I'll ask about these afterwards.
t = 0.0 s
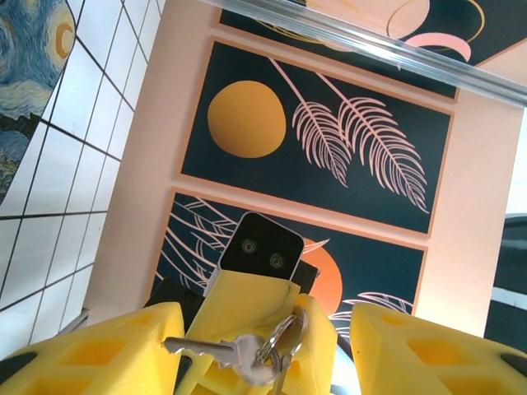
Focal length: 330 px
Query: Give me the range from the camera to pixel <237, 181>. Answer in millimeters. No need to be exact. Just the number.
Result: 726
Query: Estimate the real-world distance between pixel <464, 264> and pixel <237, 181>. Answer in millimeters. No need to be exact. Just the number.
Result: 612
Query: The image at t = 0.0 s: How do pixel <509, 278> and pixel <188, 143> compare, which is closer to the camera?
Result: pixel <188, 143>
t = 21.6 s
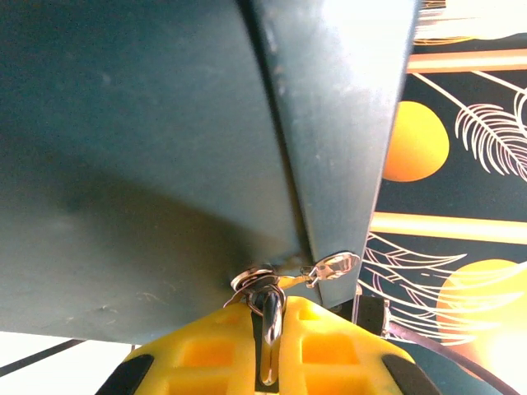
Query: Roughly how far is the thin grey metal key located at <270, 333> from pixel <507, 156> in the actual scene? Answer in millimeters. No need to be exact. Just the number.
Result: 759
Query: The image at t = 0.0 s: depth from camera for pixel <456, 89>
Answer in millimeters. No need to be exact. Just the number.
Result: 818
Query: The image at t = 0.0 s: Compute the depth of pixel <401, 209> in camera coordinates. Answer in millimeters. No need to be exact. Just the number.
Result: 788
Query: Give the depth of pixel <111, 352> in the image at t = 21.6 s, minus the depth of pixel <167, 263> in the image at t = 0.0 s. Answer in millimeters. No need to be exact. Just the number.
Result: -514
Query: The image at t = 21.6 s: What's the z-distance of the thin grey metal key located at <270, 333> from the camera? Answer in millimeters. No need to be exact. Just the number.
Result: 71
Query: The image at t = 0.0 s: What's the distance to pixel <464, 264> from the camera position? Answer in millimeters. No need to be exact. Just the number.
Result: 816
